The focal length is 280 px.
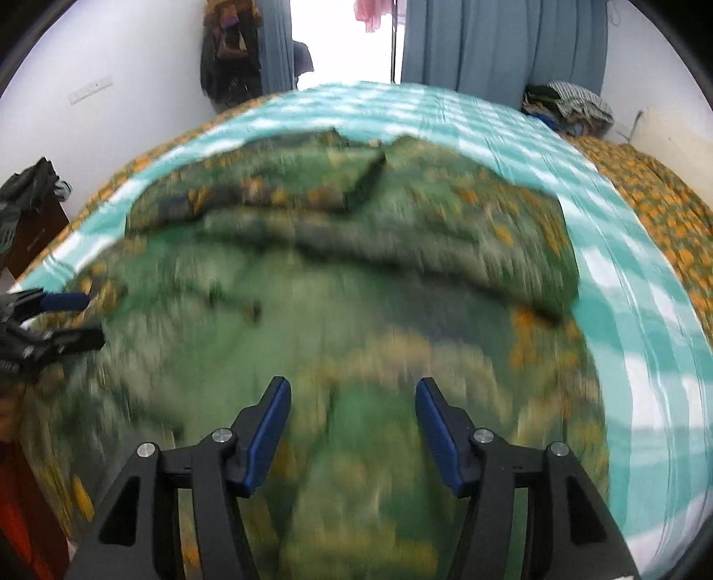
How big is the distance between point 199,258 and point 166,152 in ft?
1.895

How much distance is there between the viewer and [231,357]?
0.489 feet

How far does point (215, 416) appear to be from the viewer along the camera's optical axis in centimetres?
12.4

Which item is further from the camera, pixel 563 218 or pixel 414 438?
pixel 563 218

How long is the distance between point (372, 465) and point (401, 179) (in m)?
0.270

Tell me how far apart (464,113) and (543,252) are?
3.028ft

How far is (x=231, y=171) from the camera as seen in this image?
0.891 feet

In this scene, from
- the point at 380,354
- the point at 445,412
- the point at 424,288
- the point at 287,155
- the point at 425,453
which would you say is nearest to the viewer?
the point at 445,412

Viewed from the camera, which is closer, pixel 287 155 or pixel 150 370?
pixel 150 370

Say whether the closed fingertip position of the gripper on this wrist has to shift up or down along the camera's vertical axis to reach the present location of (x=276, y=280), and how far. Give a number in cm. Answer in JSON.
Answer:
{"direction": "up", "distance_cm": 5.6}

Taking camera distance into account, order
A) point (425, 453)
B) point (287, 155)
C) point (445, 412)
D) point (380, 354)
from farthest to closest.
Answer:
point (287, 155) → point (380, 354) → point (425, 453) → point (445, 412)

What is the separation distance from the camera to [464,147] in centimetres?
48.8

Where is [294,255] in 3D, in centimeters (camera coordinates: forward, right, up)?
(20.7, -4.5, 4.1)

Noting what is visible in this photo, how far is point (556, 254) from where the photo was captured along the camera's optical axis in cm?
19.0

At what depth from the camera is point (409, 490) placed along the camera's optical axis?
110mm

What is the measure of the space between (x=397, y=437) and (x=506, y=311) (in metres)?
0.122

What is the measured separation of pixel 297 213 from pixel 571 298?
9.65 inches

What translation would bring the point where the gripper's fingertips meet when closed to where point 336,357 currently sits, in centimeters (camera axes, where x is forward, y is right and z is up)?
(2.3, -1.0, 0.9)

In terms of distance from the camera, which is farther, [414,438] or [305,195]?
[305,195]

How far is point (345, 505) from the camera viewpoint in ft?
0.345

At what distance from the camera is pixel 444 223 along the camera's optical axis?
0.680 ft

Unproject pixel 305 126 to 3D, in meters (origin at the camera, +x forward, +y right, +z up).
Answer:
(0.527, -0.108, 0.421)

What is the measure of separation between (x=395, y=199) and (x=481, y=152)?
0.420 meters

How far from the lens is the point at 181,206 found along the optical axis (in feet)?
0.791

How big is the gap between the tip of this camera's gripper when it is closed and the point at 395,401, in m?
0.027

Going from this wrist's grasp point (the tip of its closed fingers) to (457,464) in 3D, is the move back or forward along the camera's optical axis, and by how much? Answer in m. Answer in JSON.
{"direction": "back", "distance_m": 0.064}

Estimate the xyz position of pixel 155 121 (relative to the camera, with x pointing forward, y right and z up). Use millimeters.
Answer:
(1276, -1474, 1398)
